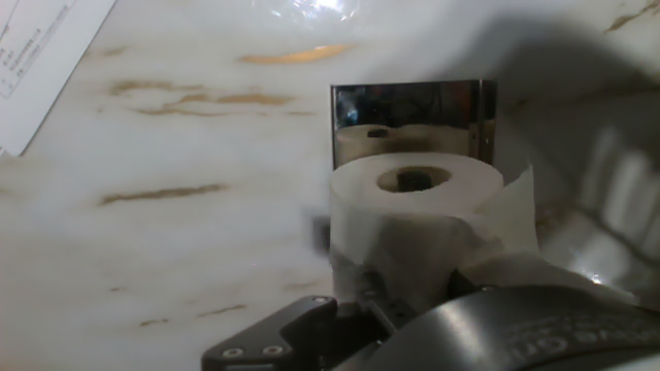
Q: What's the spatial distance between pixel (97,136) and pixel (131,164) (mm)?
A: Looks like 27 mm.
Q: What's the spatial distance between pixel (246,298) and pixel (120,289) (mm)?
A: Looks like 92 mm.
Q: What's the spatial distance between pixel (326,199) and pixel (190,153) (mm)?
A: Looks like 96 mm.
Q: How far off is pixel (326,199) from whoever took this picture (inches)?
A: 12.6 in.
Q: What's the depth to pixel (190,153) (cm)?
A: Estimated at 31.2 cm.
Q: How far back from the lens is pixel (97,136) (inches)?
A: The camera is 12.2 in from pixel (97,136).
